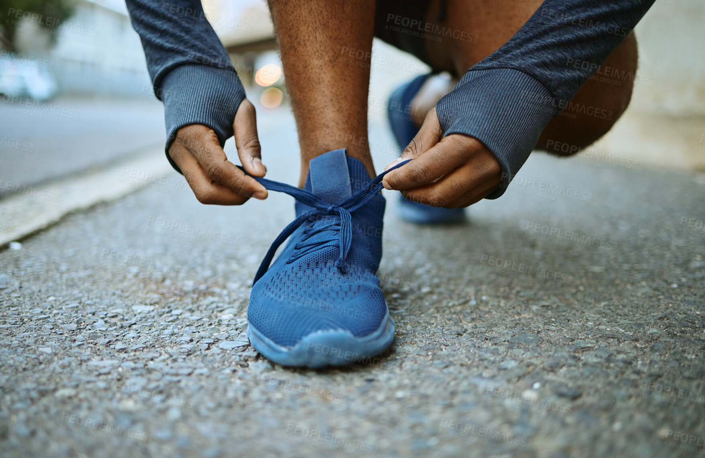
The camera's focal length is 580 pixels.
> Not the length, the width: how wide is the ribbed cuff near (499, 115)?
8.1 cm
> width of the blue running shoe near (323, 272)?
10.1 cm
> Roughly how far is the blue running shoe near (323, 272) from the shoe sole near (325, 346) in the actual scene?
8.5 cm
